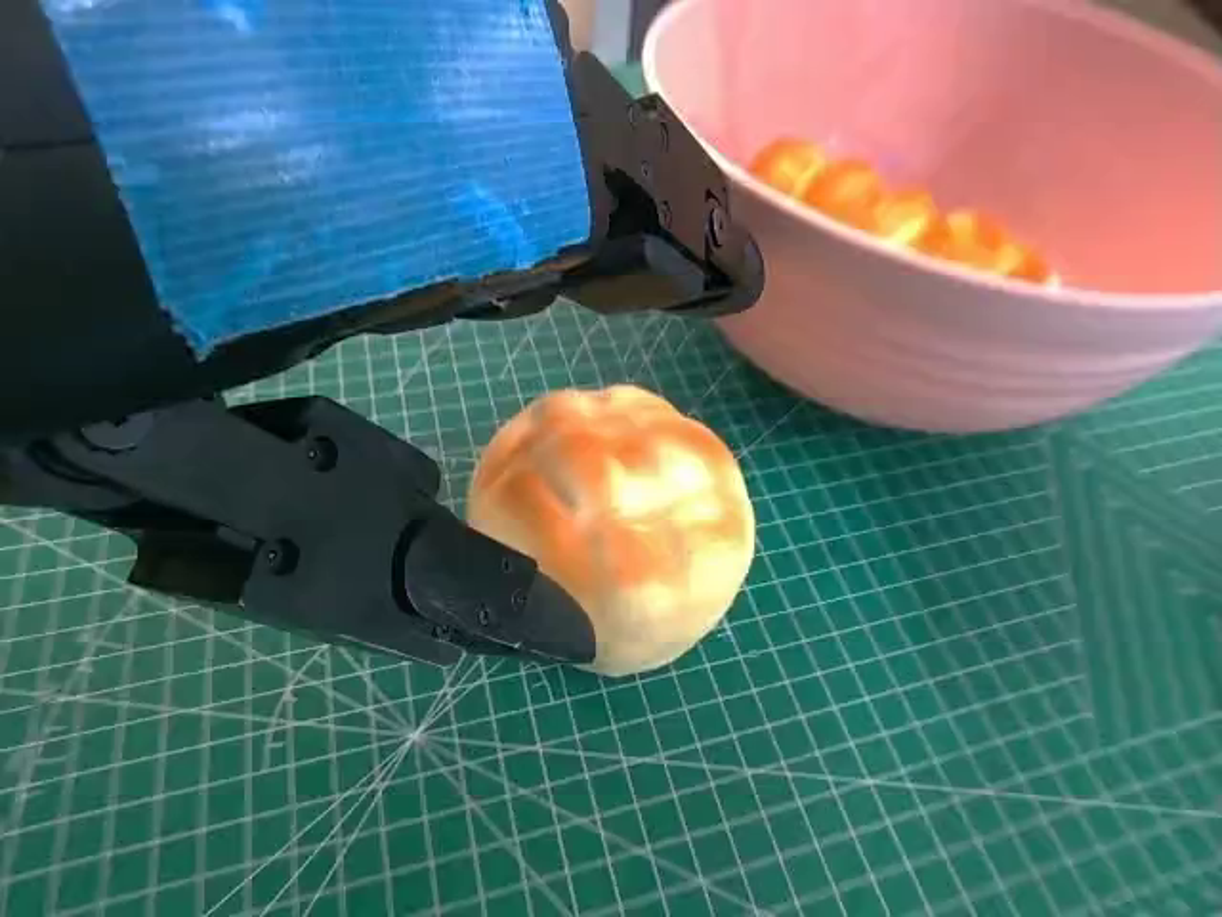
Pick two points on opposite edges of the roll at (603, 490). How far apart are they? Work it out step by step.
Physical size ≈ 7.0 cm
Edges: (534, 400), (710, 629)
Apparent size = √((710 - 534)² + (629 - 400)²) = 289 px
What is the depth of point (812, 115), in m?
0.28
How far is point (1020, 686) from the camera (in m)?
0.20
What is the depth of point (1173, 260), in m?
0.24
